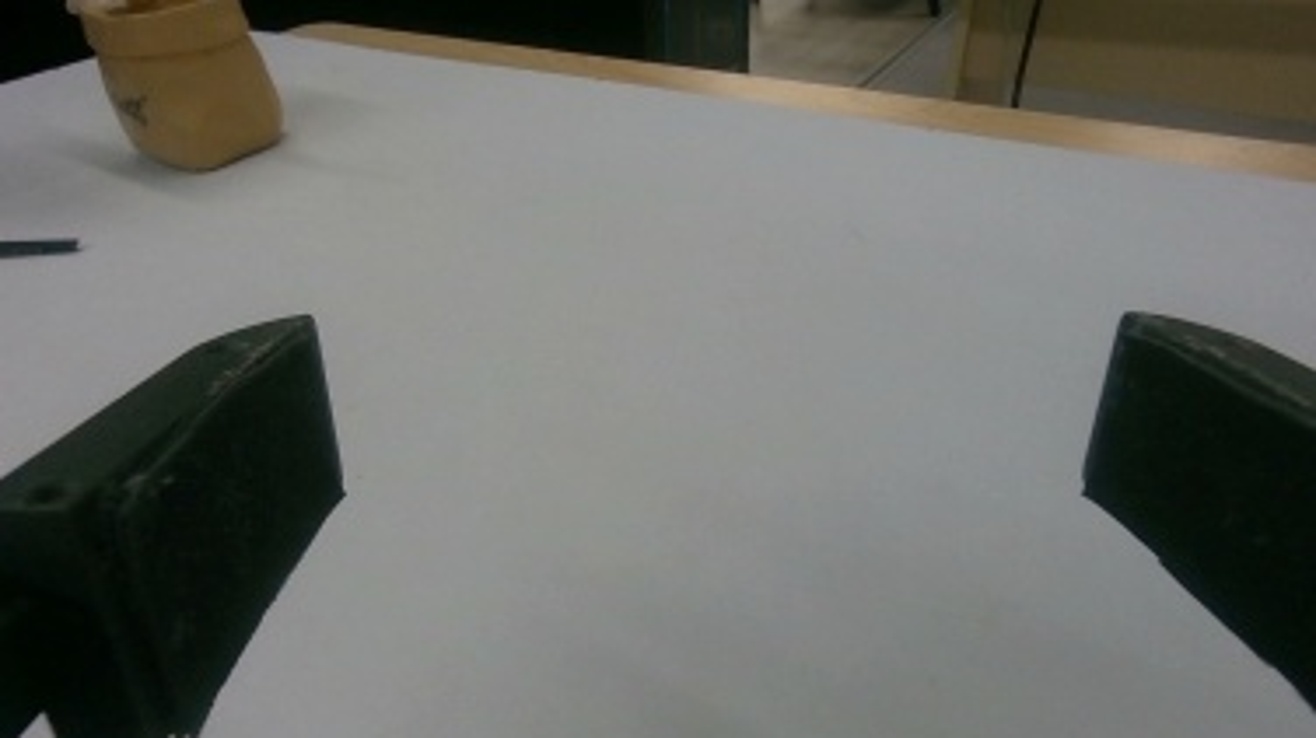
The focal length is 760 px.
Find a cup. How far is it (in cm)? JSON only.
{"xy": [187, 75], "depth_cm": 36.4}
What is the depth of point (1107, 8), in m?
1.279
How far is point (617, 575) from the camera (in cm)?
18.1
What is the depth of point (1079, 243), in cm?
28.6
